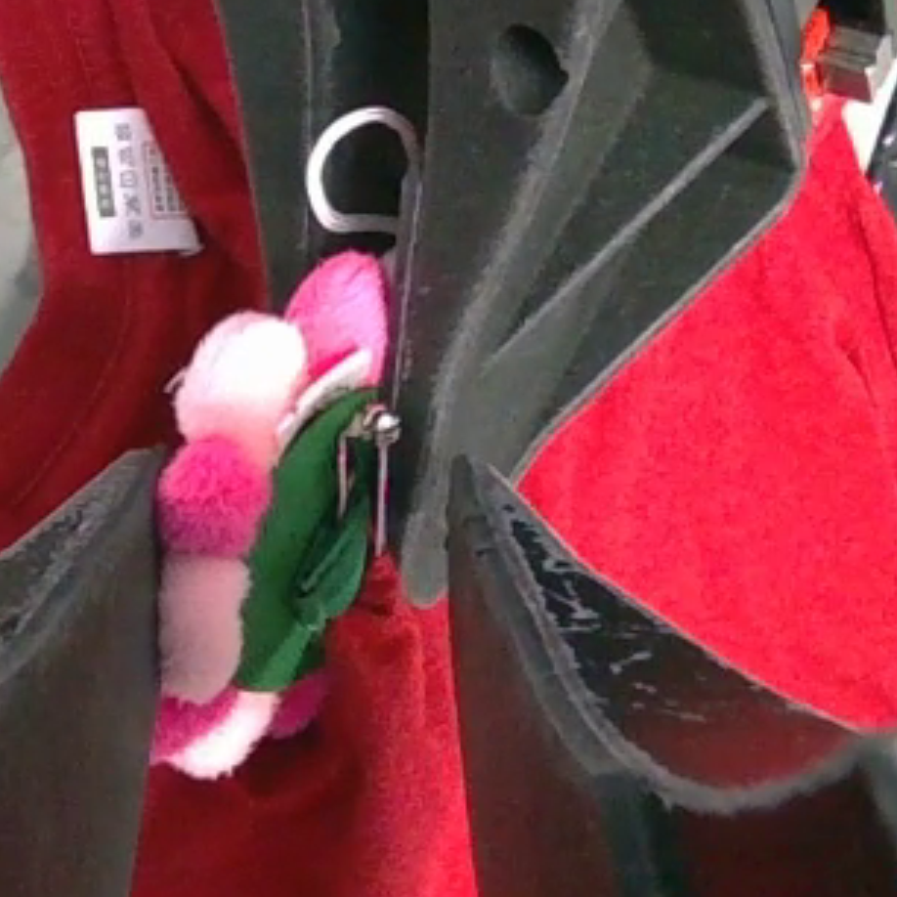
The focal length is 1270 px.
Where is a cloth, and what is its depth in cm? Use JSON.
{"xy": [775, 482], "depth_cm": 33.2}
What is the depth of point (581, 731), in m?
0.07
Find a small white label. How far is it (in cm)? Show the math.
Location: (130, 189)
Edges: (127, 109), (144, 249)
Apparent span = √((144 − 127)² + (249 − 109)²) = 141 px
Real span ≈ 2.5 cm
Depth = focal length × real span / apparent span = 1270 × 2.5 / 141 = 22.5 cm
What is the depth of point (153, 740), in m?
0.14
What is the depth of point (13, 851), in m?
0.08
